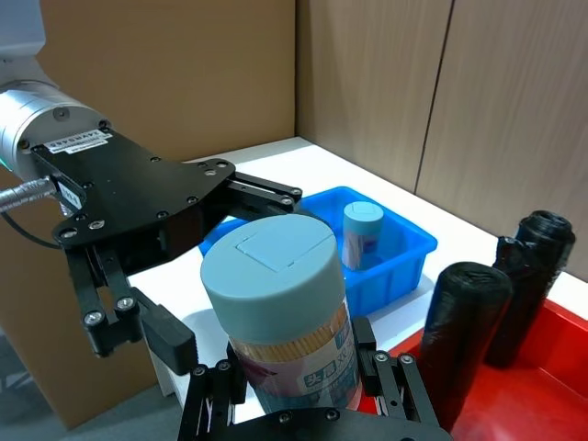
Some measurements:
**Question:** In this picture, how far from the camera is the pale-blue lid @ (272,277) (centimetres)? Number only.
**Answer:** 10.8

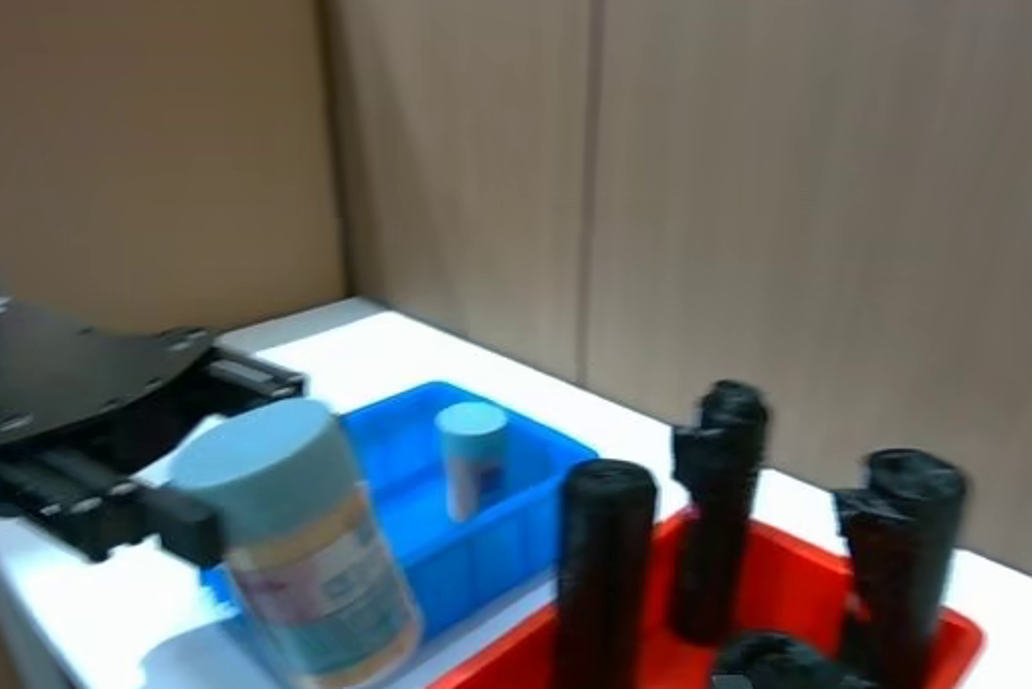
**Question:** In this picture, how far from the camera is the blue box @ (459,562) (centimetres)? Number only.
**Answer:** 48.0

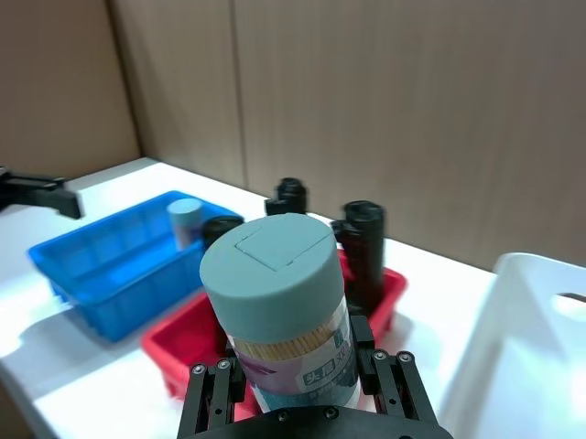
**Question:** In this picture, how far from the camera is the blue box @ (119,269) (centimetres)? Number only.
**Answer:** 54.8

